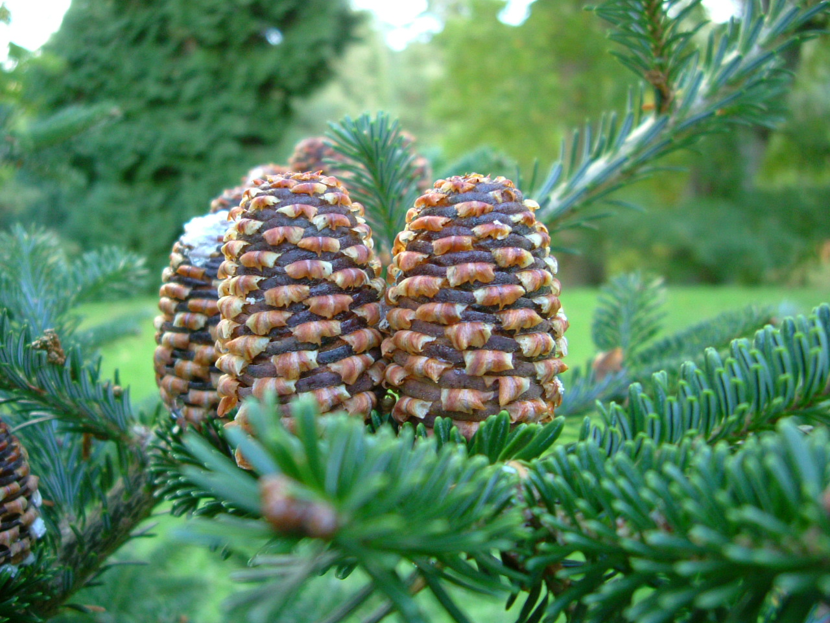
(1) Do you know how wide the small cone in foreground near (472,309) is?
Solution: 4.4cm
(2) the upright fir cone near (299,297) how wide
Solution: 4.2cm
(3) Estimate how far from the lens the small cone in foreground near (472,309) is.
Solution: 19.1cm
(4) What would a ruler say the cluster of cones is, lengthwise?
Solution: 10.4cm
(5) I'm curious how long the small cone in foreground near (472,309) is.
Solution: 6.6cm
